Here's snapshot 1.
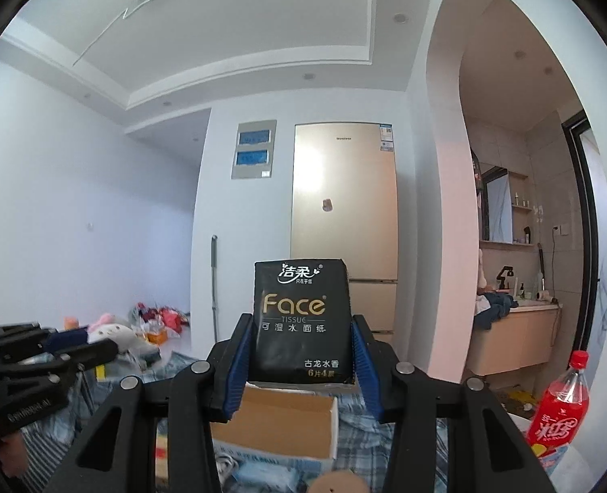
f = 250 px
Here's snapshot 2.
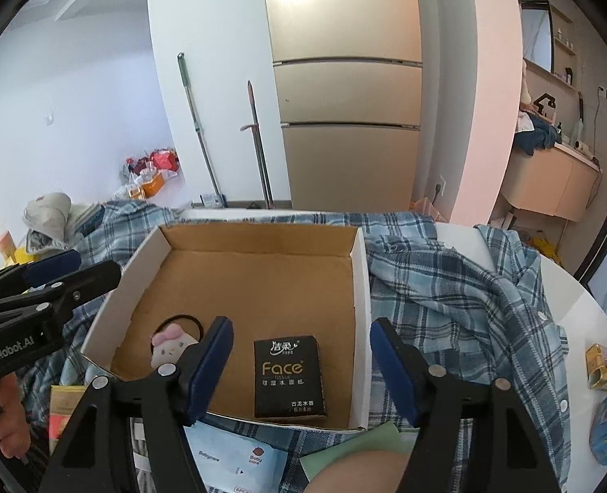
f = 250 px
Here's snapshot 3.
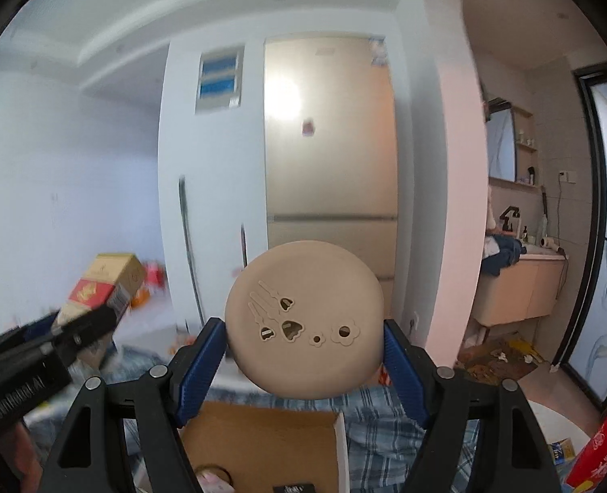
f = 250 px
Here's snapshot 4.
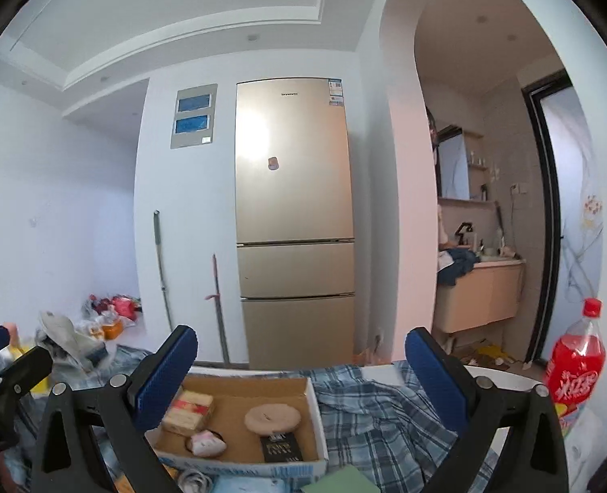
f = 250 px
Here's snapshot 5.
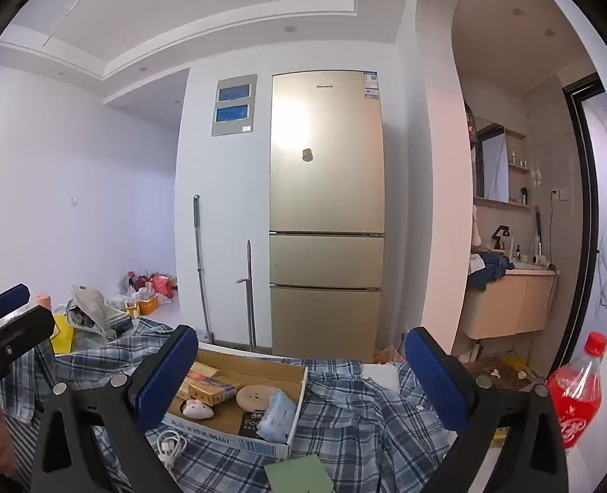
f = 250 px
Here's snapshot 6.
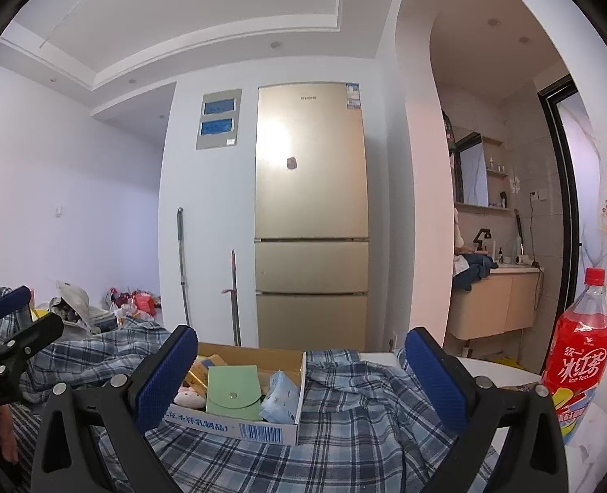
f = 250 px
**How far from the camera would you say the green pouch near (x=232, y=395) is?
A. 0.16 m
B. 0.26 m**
B

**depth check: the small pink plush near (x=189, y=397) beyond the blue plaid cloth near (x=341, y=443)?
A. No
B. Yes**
B

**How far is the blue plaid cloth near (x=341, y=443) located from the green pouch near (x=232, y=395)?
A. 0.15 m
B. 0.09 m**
A

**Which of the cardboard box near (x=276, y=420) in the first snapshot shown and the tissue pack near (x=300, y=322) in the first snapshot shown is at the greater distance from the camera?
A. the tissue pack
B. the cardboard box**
B

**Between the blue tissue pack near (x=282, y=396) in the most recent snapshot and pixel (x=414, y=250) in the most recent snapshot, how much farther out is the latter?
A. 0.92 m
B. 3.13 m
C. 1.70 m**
A

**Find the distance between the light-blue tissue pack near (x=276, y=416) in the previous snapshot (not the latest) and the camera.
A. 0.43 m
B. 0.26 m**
B

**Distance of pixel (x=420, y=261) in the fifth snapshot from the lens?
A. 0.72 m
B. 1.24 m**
B

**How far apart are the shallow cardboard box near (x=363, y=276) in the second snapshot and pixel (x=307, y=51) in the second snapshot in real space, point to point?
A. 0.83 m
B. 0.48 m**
A

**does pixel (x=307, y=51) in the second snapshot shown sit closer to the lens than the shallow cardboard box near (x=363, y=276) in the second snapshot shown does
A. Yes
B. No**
B

